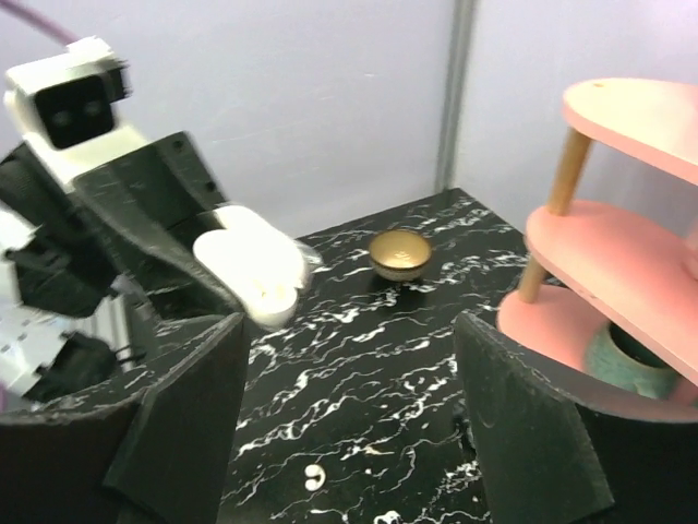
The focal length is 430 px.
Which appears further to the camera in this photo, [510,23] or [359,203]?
[359,203]

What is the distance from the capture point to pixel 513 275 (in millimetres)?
769

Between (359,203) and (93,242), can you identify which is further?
(359,203)

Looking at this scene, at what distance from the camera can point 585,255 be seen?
507mm

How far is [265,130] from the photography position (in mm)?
754

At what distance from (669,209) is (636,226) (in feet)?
0.278

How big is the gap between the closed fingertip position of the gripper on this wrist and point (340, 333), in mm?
535

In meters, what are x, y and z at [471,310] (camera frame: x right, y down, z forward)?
(0.196, 0.073, 0.708)

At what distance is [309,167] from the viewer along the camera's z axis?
0.836 metres

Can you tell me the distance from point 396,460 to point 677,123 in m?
0.464

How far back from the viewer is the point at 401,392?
594 mm

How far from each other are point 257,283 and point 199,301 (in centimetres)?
4.9

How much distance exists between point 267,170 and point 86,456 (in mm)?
776

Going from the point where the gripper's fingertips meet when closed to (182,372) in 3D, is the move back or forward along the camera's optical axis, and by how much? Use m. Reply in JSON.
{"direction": "back", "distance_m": 0.056}

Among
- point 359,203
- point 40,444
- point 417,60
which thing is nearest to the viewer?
point 40,444

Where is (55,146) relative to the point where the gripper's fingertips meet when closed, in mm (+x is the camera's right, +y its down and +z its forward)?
(-167, -87, 89)

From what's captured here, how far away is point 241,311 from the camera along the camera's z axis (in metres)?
0.222

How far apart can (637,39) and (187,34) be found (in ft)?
2.031

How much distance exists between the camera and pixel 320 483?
50.3cm

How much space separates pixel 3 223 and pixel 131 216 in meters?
0.152

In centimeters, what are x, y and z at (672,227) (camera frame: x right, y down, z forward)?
(44.5, -5.4, 58.9)

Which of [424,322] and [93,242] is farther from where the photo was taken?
[424,322]

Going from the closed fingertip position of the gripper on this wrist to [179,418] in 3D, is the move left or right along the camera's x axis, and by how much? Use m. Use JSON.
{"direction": "left", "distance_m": 0.035}

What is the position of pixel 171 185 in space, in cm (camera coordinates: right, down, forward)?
(-11.4, -5.1, 26.7)

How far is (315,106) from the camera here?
2.525 ft

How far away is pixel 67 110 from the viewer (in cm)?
23.0

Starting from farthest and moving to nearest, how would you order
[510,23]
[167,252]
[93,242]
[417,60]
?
[417,60] > [510,23] > [93,242] > [167,252]
